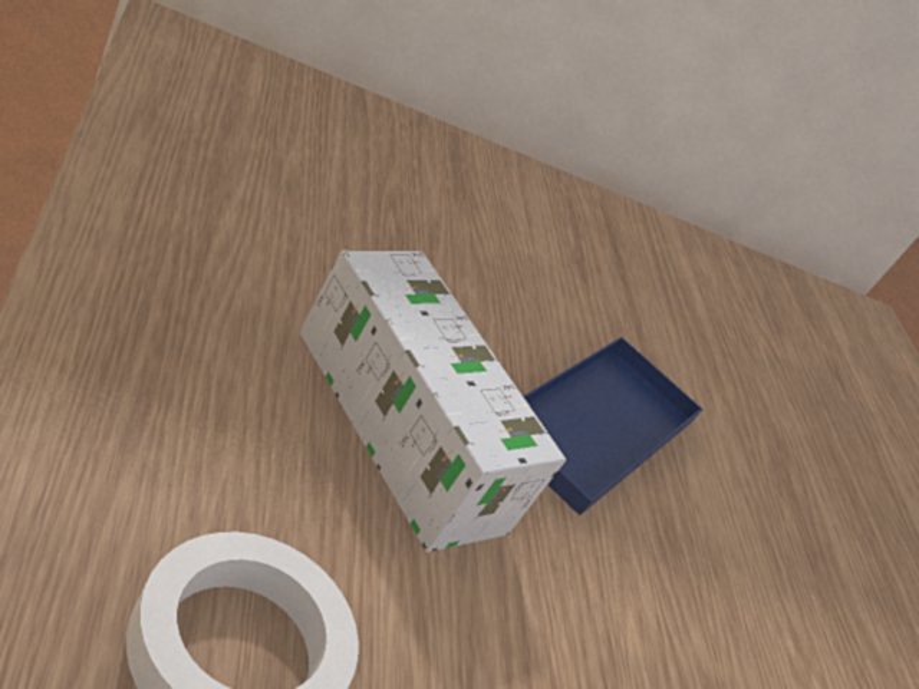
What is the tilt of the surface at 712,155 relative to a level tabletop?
90°.
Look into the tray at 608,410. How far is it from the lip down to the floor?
1.4 cm.
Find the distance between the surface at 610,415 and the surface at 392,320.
24.0 cm.
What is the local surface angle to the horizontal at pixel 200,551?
0°.
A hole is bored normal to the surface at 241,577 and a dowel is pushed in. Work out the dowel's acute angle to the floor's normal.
90°.
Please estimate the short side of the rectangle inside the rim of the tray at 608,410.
8.5 cm.
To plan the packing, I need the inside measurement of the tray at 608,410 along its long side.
18.8 cm.
